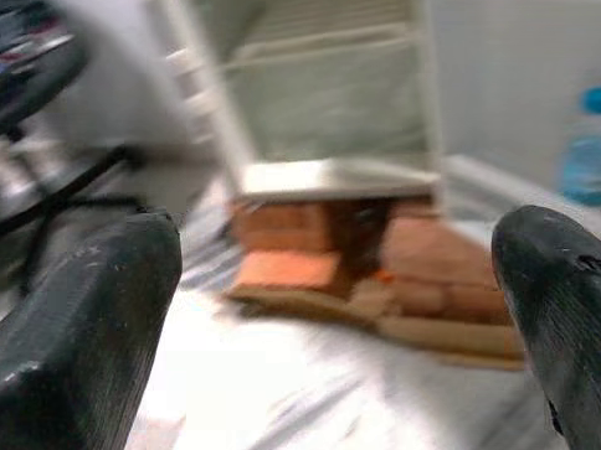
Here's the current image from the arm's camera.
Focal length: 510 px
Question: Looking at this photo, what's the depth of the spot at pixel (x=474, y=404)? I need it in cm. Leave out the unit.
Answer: 84.3

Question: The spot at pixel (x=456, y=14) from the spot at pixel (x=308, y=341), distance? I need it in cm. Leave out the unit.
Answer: 67.9

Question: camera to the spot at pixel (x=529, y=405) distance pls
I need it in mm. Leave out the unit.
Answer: 820

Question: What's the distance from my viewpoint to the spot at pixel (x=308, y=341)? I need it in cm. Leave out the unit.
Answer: 100.6

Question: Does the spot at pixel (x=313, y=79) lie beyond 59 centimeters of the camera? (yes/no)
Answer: yes

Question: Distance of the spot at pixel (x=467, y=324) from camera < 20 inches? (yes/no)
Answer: no

